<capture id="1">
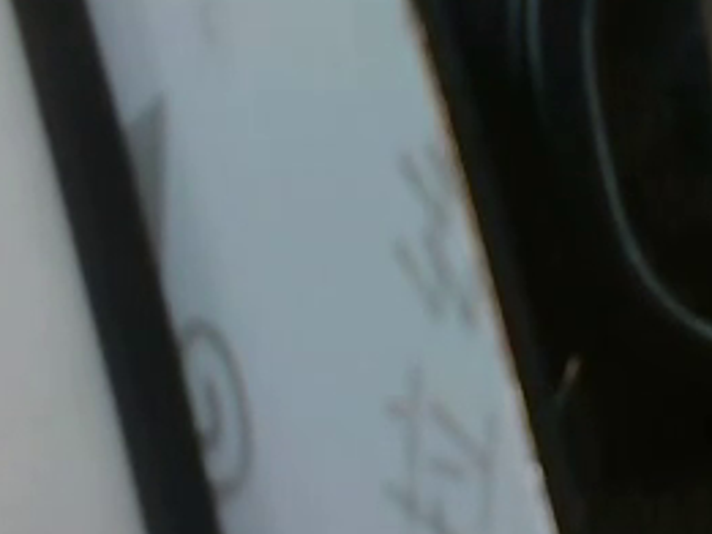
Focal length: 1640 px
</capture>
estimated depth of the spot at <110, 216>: 10.4 centimetres
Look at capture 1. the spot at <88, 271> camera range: 10.4 centimetres
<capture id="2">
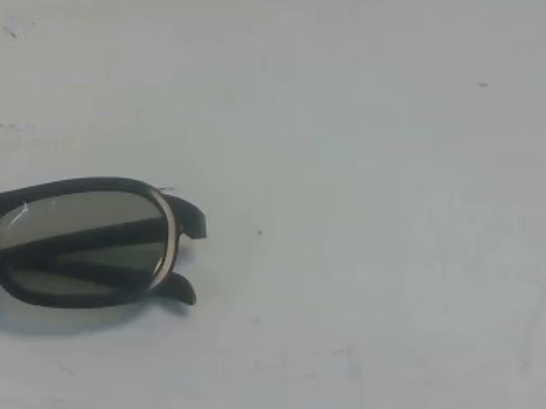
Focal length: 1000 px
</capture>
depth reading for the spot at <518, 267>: 34.4 centimetres
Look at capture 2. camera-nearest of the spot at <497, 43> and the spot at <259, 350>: The spot at <259, 350>
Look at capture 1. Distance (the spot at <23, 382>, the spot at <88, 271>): 0.8 centimetres
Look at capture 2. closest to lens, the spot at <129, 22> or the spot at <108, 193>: The spot at <108, 193>
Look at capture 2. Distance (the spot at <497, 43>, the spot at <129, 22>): 17.0 centimetres
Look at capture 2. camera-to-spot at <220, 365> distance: 31.4 centimetres
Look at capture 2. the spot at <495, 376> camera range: 30.7 centimetres
